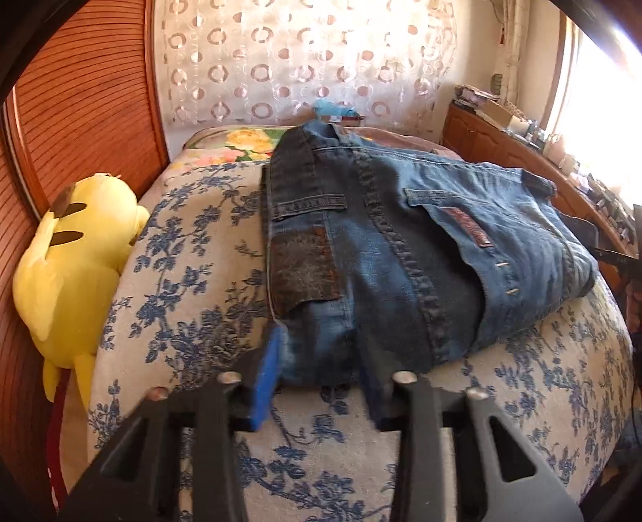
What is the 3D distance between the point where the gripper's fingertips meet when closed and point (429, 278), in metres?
0.07

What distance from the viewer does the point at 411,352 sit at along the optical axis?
0.385ft

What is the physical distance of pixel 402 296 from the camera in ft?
0.41

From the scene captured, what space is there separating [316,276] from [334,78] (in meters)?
1.93

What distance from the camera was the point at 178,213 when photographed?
21.0cm

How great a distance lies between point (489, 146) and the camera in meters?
1.32

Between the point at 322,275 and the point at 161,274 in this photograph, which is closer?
the point at 322,275

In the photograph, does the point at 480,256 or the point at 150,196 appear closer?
the point at 480,256

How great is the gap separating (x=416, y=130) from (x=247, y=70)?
57.14 inches

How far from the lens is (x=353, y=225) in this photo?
15.9 centimetres

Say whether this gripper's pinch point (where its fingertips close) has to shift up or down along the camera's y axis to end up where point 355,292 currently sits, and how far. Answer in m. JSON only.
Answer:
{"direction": "up", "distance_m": 0.021}

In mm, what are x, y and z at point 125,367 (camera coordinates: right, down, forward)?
(-123, 64, 111)

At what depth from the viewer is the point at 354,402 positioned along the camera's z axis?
11.8 centimetres

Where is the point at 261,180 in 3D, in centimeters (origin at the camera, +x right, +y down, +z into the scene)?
(-6.4, -9.4, 25.2)

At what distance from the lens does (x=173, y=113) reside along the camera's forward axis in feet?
4.62

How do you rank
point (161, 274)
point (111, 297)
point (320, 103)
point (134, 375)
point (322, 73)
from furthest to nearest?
point (320, 103) > point (322, 73) > point (111, 297) > point (161, 274) > point (134, 375)

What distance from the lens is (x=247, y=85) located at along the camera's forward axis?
1.39 metres

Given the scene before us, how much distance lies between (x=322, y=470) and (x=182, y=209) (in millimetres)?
243

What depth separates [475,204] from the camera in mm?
186

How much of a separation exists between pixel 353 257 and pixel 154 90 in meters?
1.13

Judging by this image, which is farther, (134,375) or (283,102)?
(283,102)

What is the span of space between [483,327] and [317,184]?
15.2 centimetres

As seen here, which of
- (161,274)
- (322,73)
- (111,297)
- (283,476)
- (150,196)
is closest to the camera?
(283,476)

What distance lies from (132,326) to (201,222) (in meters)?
0.11

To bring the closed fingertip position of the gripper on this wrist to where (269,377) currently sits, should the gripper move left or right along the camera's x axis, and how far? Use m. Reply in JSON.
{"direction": "left", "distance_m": 0.018}

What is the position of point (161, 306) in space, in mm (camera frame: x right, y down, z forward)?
(-110, 27, 145)

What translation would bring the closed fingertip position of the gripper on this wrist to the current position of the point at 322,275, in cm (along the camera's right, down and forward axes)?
(0.2, -3.0, 0.4)
